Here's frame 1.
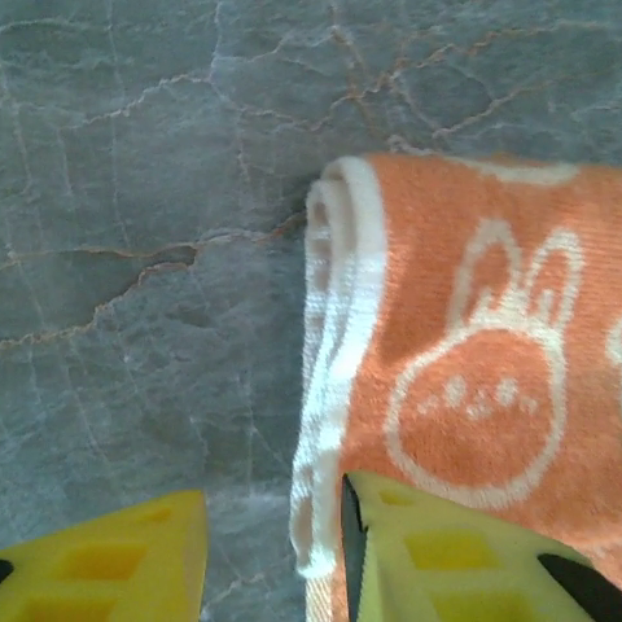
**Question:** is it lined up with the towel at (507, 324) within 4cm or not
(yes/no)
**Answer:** No.

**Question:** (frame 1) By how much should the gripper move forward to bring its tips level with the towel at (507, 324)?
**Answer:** ~3.1cm.

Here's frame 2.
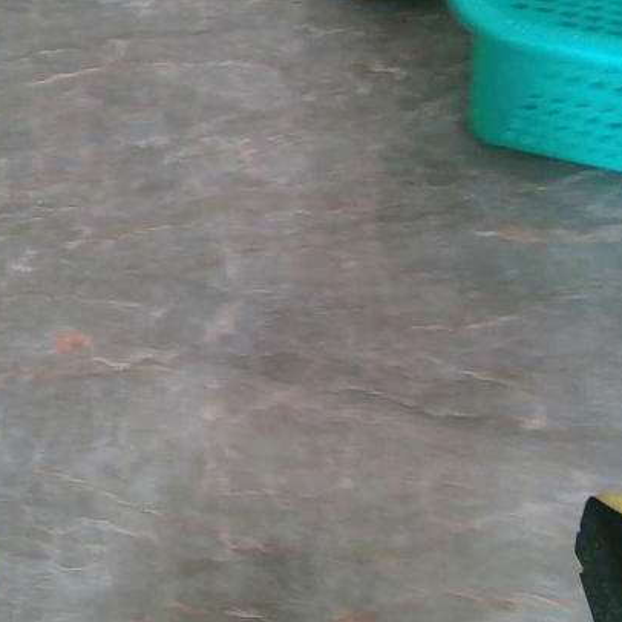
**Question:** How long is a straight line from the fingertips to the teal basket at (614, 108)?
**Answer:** ~26.7cm.

